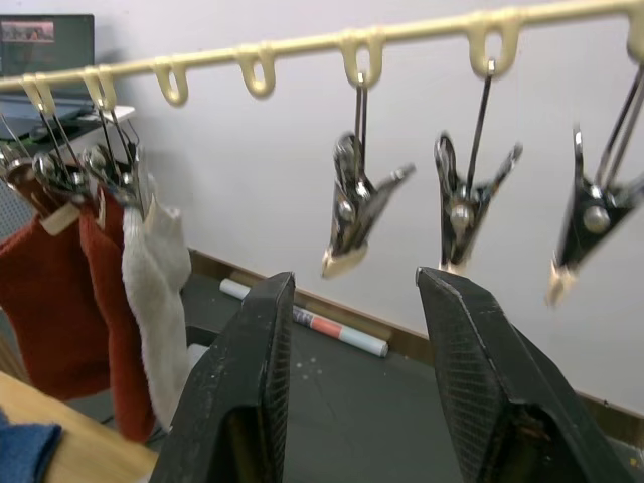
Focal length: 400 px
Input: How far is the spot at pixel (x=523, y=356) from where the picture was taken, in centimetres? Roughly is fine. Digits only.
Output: 7
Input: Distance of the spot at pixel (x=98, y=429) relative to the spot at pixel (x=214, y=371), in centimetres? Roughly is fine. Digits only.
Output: 33
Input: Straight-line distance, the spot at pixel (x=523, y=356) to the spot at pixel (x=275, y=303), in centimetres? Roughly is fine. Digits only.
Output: 5
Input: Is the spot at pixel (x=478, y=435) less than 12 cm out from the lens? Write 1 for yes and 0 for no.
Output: 1
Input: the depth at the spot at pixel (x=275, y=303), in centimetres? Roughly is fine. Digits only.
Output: 8
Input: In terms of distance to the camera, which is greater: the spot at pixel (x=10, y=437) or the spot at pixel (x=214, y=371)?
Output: spot at pixel (x=10, y=437)
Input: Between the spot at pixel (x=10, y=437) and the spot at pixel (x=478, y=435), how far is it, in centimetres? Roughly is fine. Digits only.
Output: 38
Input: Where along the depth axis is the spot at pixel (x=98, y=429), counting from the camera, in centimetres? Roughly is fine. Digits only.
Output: 31
